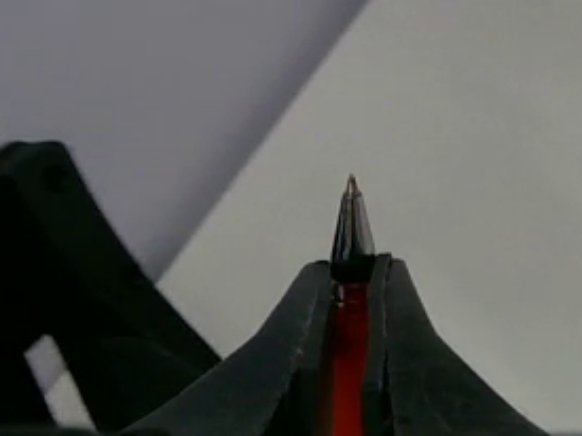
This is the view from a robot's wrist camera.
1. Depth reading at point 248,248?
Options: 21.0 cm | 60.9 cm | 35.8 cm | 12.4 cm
60.9 cm
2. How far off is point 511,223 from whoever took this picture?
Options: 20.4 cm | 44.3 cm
44.3 cm
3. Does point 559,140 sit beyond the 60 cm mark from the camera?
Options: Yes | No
No
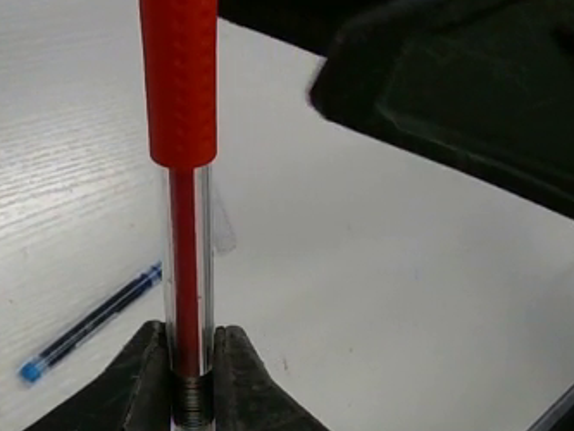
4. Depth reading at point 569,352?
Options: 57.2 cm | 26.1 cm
57.2 cm
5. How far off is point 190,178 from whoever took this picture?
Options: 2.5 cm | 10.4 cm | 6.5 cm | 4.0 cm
10.4 cm
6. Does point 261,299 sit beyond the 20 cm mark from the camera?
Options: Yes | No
Yes
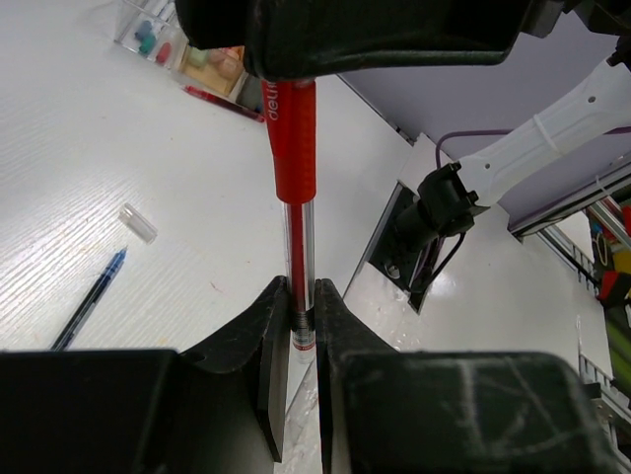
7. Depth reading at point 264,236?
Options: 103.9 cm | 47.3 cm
47.3 cm
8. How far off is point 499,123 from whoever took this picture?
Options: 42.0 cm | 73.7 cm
73.7 cm
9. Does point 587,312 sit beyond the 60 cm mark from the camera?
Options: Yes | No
Yes
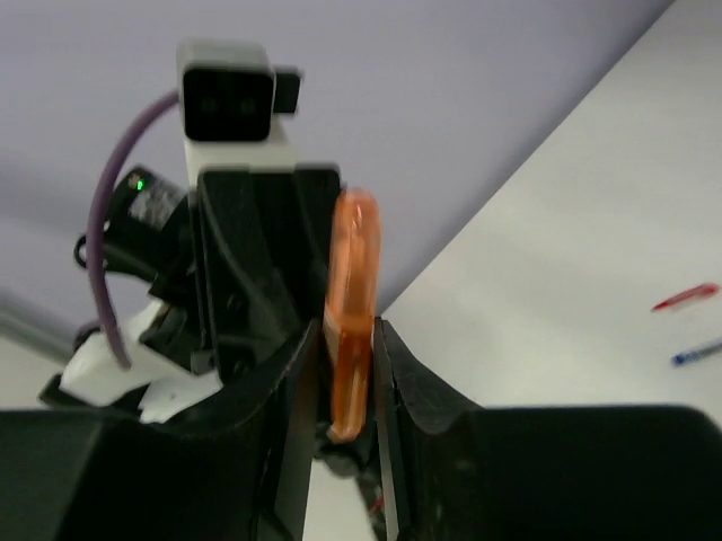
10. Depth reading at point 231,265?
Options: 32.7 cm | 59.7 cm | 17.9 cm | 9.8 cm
17.9 cm
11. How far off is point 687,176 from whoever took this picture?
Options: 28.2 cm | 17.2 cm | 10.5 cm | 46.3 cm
46.3 cm
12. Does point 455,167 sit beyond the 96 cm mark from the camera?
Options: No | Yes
No
